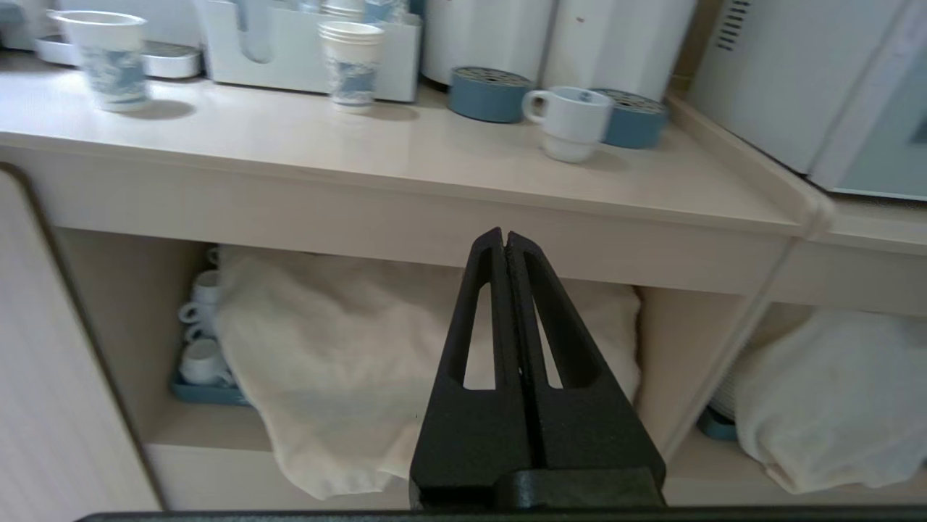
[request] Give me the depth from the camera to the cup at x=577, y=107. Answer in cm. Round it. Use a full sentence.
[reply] The cup at x=577, y=107 sits 54cm from the camera.
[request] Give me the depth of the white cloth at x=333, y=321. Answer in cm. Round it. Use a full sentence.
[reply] The white cloth at x=333, y=321 sits 76cm from the camera.
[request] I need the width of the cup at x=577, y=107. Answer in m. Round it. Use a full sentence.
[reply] To fit around the cup at x=577, y=107, the fingers should spread 0.10m.
